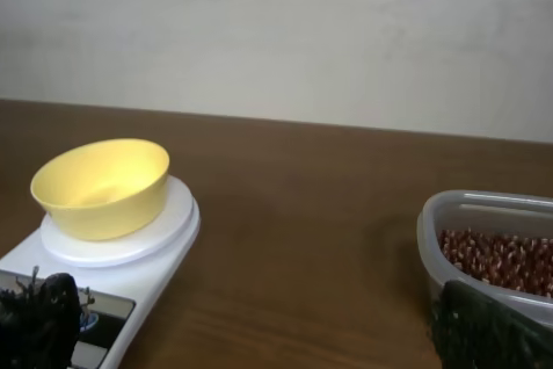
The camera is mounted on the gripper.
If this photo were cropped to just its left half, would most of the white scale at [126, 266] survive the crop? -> yes
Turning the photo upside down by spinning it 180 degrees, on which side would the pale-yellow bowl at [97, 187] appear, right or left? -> right
